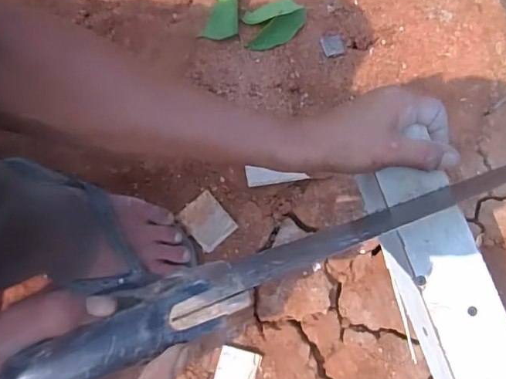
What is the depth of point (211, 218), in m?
0.554
